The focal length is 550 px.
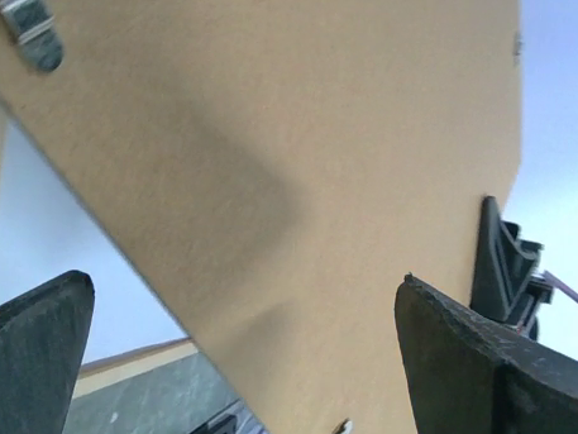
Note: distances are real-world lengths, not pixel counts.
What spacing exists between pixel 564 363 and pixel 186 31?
102mm

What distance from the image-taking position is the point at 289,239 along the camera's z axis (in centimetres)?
17.1

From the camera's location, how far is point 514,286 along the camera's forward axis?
15.26 inches

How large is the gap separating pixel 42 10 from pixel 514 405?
102mm

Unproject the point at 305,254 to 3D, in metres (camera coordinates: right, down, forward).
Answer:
(0.005, 0.012, 0.180)

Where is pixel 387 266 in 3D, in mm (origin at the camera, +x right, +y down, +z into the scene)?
(42, 21, 239)

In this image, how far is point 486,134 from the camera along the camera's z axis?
0.347 meters

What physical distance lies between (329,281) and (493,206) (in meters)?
0.200

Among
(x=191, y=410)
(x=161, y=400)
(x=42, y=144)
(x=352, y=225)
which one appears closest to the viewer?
(x=42, y=144)

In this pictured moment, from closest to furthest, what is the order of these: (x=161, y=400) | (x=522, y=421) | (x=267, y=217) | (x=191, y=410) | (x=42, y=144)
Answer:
(x=522, y=421)
(x=42, y=144)
(x=267, y=217)
(x=161, y=400)
(x=191, y=410)

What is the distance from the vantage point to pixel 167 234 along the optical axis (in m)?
0.127

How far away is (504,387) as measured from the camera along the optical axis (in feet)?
0.271

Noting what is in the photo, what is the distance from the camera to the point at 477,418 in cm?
9.2

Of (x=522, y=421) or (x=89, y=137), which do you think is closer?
(x=522, y=421)

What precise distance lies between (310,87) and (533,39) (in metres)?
0.795

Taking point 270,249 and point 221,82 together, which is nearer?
point 221,82

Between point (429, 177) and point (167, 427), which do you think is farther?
point (167, 427)

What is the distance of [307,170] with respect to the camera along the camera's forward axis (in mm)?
176

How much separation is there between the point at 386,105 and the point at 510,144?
0.226 meters

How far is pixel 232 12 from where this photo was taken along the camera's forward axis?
0.139m

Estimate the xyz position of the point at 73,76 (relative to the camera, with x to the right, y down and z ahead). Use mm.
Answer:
(-41, -27, 103)

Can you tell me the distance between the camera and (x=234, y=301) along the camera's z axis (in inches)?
5.99

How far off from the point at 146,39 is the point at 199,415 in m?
0.641
